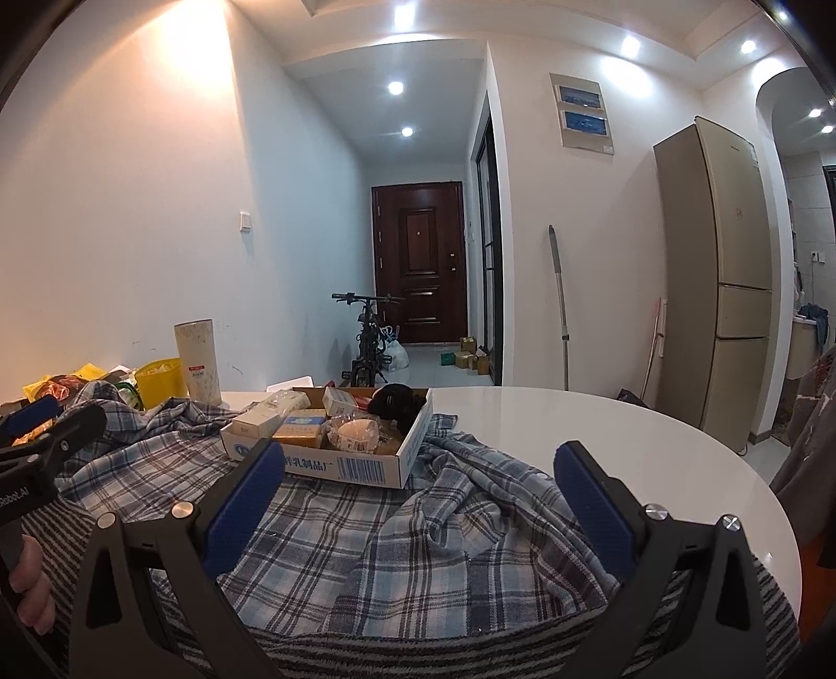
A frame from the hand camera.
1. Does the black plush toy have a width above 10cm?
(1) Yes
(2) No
2
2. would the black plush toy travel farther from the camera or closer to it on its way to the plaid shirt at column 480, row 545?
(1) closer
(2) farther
1
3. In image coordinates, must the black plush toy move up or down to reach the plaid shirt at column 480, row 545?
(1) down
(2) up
1
